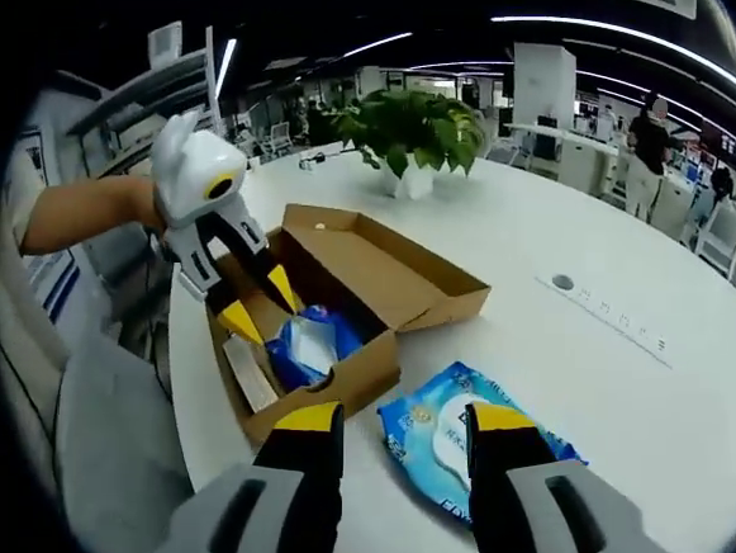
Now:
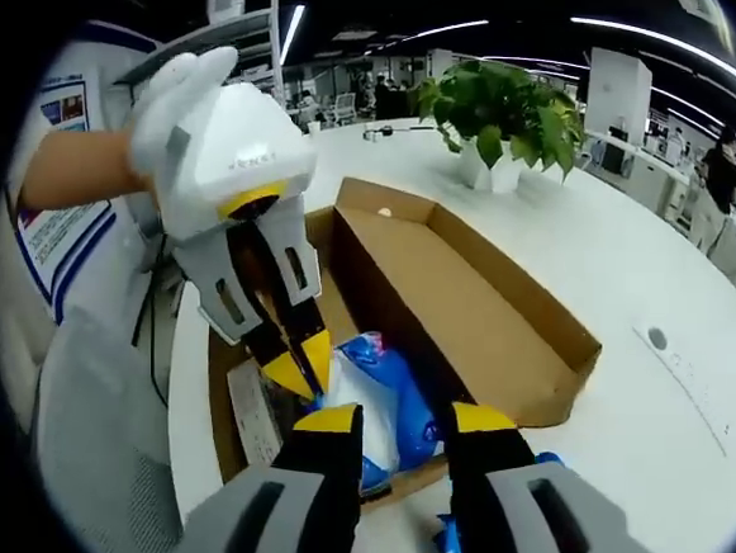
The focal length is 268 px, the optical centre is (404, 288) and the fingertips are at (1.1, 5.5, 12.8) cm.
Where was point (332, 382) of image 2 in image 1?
[294, 338]
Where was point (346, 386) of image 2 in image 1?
[304, 339]
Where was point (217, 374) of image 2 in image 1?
[217, 347]
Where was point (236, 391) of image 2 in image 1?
[232, 358]
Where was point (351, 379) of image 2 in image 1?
[307, 334]
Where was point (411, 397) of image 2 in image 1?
[348, 336]
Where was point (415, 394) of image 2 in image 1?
[351, 334]
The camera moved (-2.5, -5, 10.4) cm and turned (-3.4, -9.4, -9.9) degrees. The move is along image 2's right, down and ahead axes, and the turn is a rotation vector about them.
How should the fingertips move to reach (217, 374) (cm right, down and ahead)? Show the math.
In image 1: (217, 347)
Lens distortion: too large to triangulate
Depth by eye ≈ 15.5 cm
Right of the camera ≈ -13.8 cm
Down from the camera ≈ 6.4 cm
From the fingertips = (right, down, depth) - fingertips = (-13.8, 6.4, 15.5) - (1.1, 5.5, 12.8) = (-14.9, 0.9, 2.7) cm
If I closed now, would that point be between the fingertips? no
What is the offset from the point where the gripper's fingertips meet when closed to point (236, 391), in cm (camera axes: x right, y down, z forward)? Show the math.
In image 1: (232, 358)
Lens distortion: too large to triangulate
Depth by eye ≈ 15.9 cm
Right of the camera ≈ -12.4 cm
Down from the camera ≈ 7.6 cm
From the fingertips = (right, down, depth) - fingertips = (-12.4, 7.6, 15.9) - (1.1, 5.5, 12.8) = (-13.5, 2.1, 3.1) cm
If I closed now, would that point be between the fingertips? no
